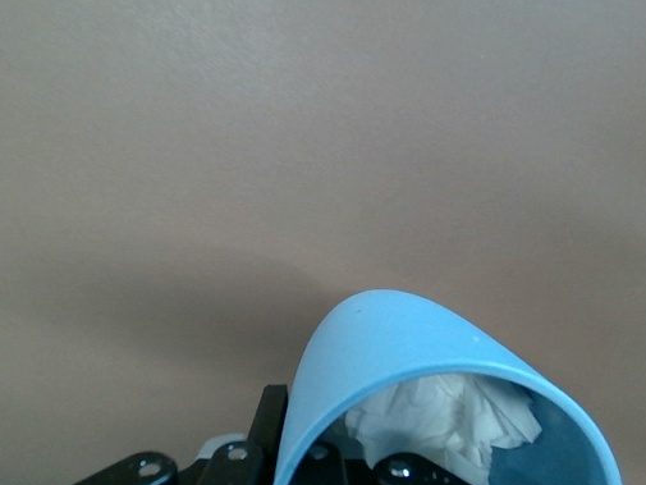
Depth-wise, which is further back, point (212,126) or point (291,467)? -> Measured from the camera, the farther of point (212,126) and point (291,467) is point (212,126).
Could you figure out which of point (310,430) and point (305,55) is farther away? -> As for point (310,430) and point (305,55), the farther away is point (305,55).
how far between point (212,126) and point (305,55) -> A straight line from point (212,126) to point (305,55) would be 2.1 in long.
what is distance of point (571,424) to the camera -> Point (571,424) appears at a camera distance of 5.1 in.
